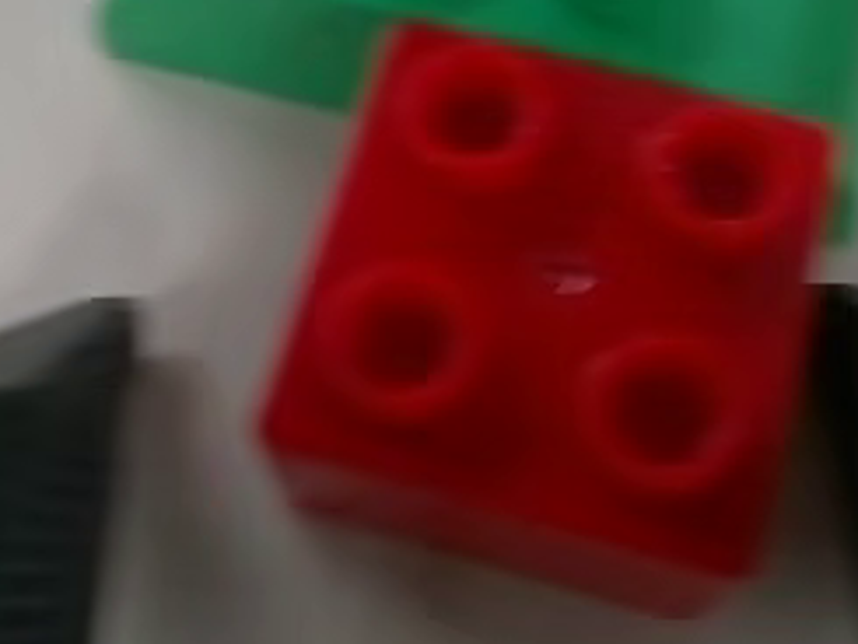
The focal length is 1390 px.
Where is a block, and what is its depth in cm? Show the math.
Pixel: (541, 365)
Edges: (490, 559), (629, 74)
Apparent span = sqrt((629 - 490)^2 + (559 - 74)^2) = 505 px
Actual span ≈ 3.4 cm
Distance = focal length * actual span / apparent span = 1390 * 3.4 / 505 = 9.4 cm
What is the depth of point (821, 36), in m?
0.101
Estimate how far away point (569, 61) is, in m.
0.093
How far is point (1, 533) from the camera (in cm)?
7.1
